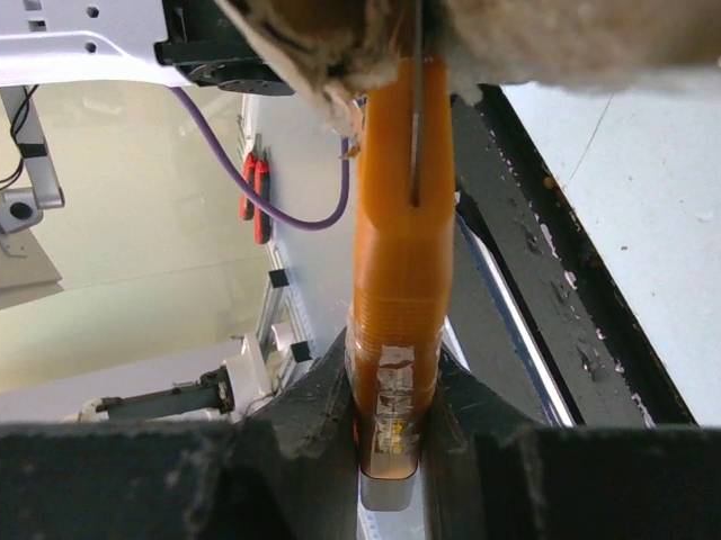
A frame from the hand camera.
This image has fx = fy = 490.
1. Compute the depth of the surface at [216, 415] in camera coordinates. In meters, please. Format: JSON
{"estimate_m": 0.96}
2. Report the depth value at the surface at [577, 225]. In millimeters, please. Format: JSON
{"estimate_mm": 239}
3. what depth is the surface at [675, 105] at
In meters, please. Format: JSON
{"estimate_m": 0.18}
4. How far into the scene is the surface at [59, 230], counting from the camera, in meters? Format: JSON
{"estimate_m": 1.35}
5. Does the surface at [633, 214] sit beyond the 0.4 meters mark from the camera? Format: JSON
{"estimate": false}
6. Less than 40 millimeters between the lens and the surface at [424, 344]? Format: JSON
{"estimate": false}
